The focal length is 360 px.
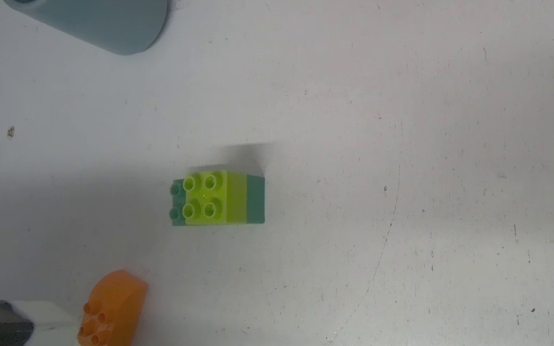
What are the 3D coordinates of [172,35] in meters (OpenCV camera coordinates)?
(-0.078, -0.103, 0.322)

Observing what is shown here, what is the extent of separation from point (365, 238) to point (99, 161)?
238 millimetres

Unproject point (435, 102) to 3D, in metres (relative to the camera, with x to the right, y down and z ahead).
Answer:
(0.099, -0.041, 0.207)

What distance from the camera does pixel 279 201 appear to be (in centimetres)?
25.6

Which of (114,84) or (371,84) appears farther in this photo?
(114,84)

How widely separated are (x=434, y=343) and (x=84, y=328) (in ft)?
0.831

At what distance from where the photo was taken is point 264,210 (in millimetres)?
261

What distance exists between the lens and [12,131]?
409mm

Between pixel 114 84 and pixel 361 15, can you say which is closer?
pixel 361 15

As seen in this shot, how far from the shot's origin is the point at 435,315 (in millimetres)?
194

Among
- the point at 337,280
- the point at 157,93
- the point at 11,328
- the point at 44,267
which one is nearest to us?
the point at 11,328

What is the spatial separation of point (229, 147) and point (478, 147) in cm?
17.6

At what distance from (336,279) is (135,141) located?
19.8cm

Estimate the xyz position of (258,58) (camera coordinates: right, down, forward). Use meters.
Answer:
(-0.010, -0.079, 0.278)

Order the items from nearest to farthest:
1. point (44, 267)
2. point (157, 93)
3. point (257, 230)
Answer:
point (257, 230) < point (157, 93) < point (44, 267)

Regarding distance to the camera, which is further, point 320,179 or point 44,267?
point 44,267

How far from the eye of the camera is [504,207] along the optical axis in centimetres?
18.0

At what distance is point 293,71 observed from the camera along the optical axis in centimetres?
26.2

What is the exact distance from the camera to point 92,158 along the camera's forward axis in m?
0.351

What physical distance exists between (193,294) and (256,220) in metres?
0.075

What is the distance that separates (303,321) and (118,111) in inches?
8.88

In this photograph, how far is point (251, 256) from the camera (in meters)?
0.263

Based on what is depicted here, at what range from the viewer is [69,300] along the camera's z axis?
34.6cm
